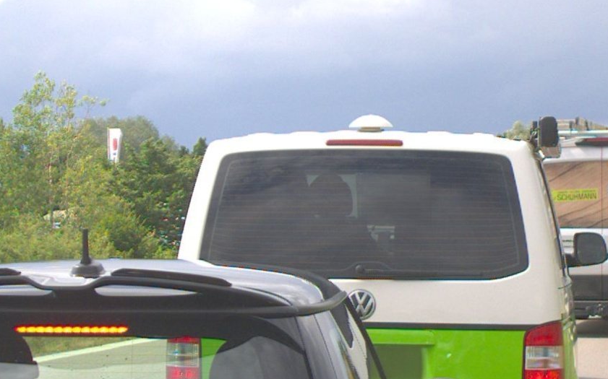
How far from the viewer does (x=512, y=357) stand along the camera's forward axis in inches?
422

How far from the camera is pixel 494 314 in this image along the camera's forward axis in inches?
423

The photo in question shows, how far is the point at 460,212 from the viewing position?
13.1 m

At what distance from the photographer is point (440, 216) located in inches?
431

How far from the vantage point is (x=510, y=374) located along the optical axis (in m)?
10.7

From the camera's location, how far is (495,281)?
10.8 m

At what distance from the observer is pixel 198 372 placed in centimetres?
528

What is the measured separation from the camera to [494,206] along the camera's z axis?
35.8 feet
